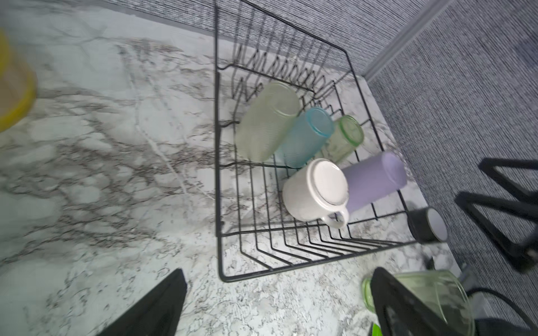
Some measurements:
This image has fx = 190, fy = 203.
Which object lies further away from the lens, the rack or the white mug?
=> rack
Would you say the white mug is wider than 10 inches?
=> no
